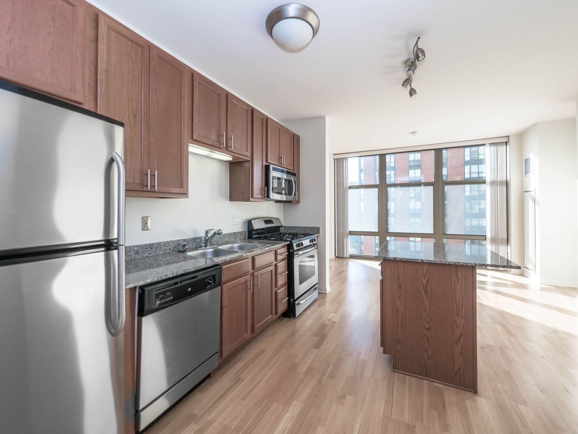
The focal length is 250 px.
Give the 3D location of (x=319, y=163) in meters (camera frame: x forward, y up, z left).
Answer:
(3.91, 0.82, -0.47)

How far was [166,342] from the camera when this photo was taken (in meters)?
1.52

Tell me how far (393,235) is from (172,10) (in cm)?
562

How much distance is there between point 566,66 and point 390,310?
2937 mm

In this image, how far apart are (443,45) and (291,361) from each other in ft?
9.68

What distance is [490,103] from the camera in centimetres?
337

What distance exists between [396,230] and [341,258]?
1.49 metres

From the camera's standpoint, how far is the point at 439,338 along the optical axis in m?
1.88

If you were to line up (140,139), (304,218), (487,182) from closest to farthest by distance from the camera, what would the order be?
(140,139)
(304,218)
(487,182)

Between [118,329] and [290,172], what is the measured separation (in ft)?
9.53

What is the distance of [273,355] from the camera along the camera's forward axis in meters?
2.25

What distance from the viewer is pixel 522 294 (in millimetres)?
3711

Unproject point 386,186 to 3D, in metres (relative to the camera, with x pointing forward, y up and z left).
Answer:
(6.01, 0.71, -2.31)

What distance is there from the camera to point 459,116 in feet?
12.5

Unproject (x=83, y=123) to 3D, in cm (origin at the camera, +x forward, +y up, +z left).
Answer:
(108, 40, 87)

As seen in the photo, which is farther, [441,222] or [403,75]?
[441,222]

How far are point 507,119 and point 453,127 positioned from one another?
0.72m

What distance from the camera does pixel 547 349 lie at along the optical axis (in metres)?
2.32

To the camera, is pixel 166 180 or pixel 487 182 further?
pixel 487 182

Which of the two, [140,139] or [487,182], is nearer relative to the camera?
[140,139]

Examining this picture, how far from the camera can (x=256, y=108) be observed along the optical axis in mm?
3277

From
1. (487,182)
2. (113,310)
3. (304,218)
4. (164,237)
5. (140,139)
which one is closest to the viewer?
(113,310)

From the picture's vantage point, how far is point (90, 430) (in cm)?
114
